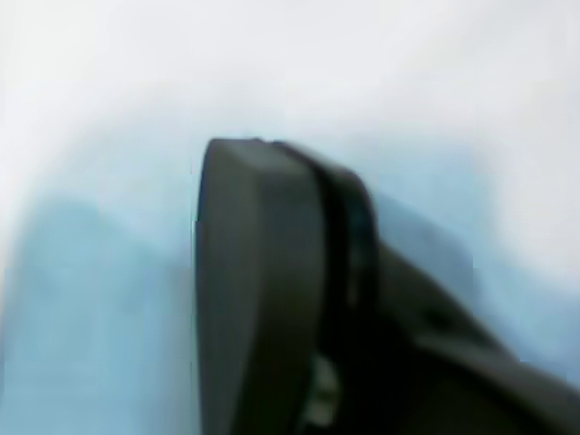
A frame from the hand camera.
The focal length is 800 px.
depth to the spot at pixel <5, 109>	17.8cm
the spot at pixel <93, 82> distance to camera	17.4cm
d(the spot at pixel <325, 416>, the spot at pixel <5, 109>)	12.2cm
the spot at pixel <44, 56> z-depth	17.7cm
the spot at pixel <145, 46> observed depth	17.1cm
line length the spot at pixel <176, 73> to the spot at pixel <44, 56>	3.4cm
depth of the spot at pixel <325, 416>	8.9cm
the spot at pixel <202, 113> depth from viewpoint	16.5cm
